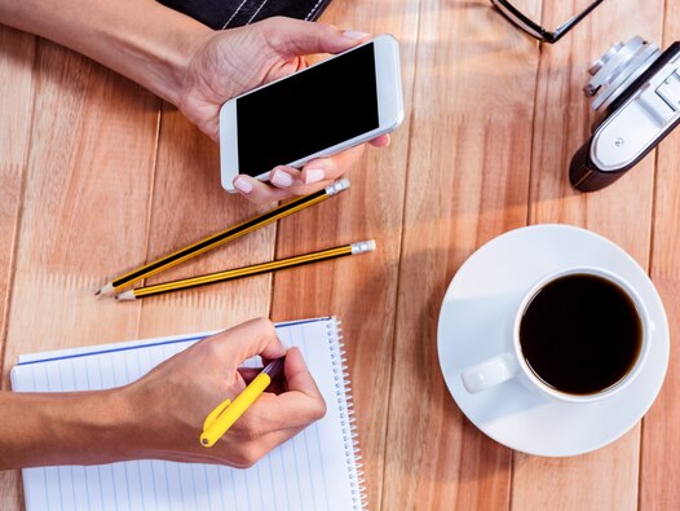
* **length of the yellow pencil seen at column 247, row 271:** 18.6 cm
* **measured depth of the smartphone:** 77.7 cm
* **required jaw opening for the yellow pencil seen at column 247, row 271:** 0.8 cm
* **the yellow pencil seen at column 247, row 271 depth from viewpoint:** 82.5 cm
